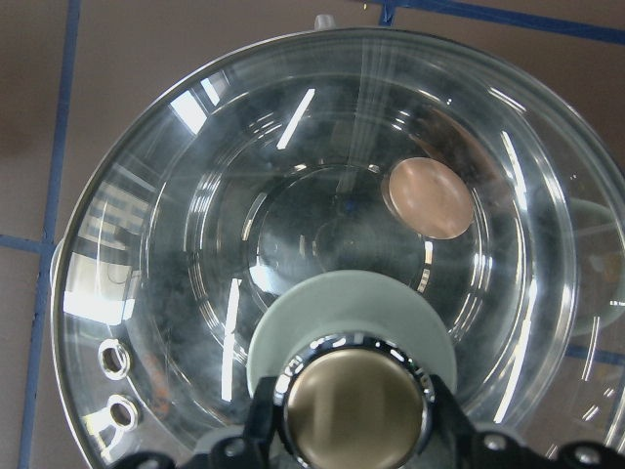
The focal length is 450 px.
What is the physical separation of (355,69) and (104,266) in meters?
0.140

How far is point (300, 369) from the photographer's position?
0.135 meters

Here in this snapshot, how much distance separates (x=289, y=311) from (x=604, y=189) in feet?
0.454

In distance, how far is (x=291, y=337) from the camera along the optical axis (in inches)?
6.37

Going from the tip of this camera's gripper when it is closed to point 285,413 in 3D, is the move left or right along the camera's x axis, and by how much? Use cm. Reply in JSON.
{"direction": "left", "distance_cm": 2.0}

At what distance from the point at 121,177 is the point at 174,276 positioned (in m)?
0.056

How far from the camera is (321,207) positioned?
0.850ft

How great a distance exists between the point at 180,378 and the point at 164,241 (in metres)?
0.066

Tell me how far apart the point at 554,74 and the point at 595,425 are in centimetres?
24.7

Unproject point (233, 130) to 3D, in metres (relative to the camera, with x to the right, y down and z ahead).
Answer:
(-0.039, -0.046, 0.208)

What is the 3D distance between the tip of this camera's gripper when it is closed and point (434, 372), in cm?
3.2

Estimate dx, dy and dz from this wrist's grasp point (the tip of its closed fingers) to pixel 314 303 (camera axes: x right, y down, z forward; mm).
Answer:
(-12, -34, 3)

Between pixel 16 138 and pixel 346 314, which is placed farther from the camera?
pixel 16 138

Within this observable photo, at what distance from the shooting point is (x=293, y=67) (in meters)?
0.195

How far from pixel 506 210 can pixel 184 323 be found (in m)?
0.173

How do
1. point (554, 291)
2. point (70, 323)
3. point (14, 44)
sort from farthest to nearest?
point (14, 44) → point (554, 291) → point (70, 323)

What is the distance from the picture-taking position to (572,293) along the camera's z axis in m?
0.211

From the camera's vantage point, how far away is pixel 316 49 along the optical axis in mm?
190

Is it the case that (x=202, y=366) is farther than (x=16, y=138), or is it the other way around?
(x=16, y=138)

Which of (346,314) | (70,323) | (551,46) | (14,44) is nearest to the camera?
(346,314)

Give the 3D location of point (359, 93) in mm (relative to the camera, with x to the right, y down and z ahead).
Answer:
(20, -65, 214)

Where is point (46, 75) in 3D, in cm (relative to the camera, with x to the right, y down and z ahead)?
(-21.7, -12.5, 35.9)

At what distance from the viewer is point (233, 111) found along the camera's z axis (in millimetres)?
203

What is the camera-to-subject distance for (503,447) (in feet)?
0.353

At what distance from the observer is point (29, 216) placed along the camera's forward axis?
1.221 feet

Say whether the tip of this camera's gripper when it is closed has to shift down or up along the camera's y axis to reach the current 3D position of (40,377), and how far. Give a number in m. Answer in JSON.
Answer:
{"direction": "down", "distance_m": 0.066}

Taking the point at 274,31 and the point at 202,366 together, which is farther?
the point at 274,31
